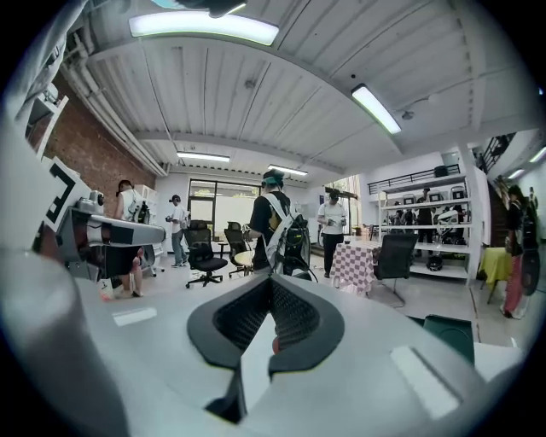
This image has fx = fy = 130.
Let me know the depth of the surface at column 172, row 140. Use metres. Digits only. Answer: 2.05
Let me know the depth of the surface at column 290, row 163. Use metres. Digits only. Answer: 3.64
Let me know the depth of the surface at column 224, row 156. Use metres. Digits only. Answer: 2.66
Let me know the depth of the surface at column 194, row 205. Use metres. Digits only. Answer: 4.11
